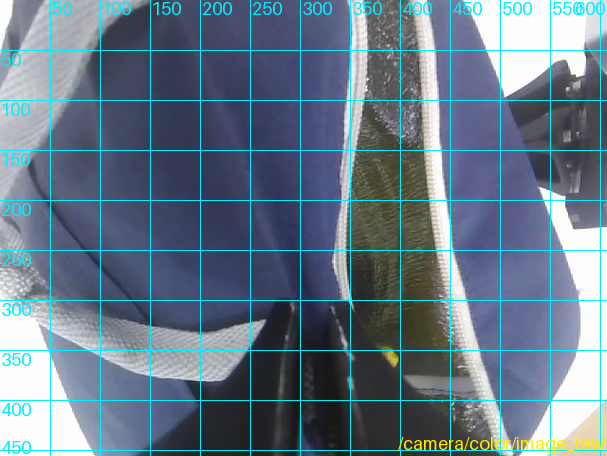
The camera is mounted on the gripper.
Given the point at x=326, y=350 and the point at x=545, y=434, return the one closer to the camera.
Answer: The point at x=326, y=350.
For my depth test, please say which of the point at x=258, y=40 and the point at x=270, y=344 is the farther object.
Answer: The point at x=258, y=40.
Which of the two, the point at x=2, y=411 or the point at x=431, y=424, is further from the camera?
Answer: The point at x=2, y=411.
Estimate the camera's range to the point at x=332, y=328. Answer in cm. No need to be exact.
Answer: 10 centimetres.
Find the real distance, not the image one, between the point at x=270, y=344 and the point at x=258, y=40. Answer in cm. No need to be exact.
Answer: 8 centimetres.
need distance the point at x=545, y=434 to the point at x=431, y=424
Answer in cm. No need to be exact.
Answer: 44 centimetres.
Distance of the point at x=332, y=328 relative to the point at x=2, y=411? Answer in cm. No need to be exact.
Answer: 26 centimetres.
